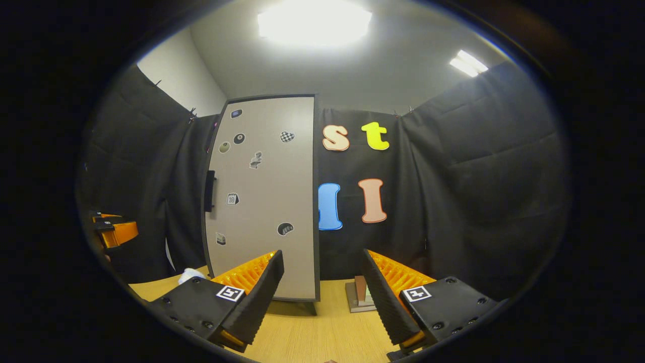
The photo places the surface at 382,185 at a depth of 100 cm.
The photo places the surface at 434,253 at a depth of 66 cm.
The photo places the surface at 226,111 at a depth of 50 cm.
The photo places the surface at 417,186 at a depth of 87 cm.
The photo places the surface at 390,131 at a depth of 109 cm.
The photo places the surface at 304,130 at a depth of 49 cm.
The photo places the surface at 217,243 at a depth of 41 cm.
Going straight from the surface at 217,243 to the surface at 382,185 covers 96 cm.
